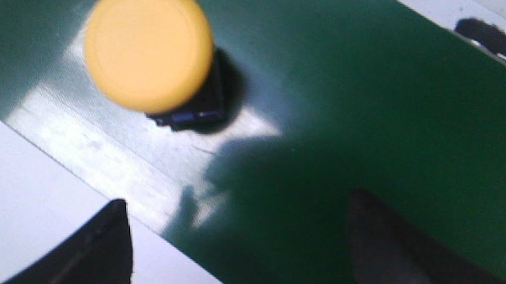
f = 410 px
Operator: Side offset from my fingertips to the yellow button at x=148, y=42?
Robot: About 1.1 inches to the left.
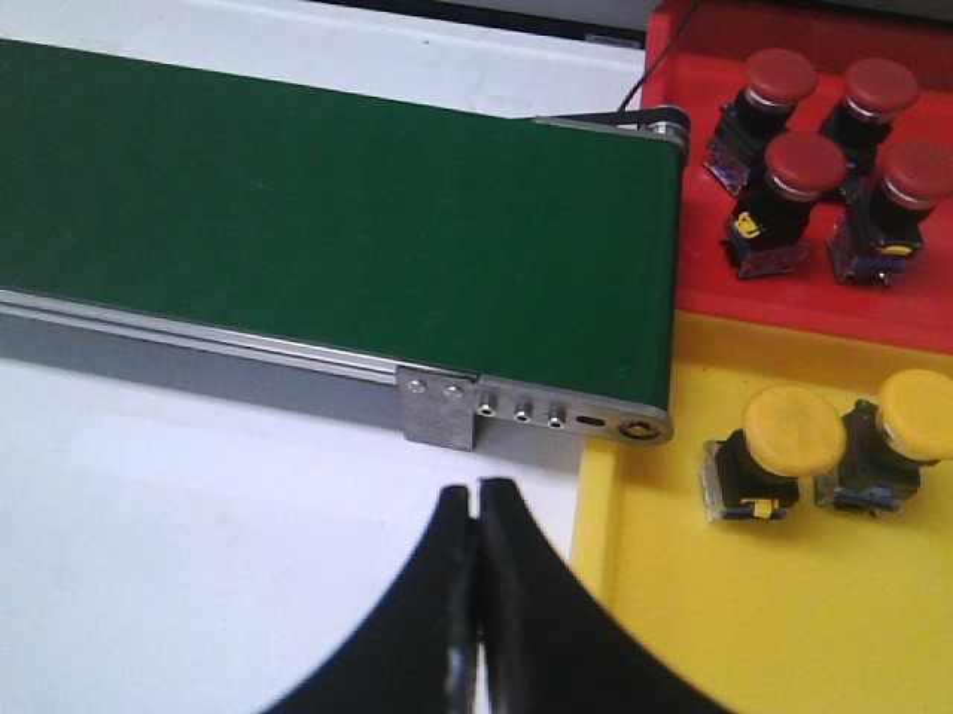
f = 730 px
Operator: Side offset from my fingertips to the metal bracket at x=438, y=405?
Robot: About 0.7 inches to the left.
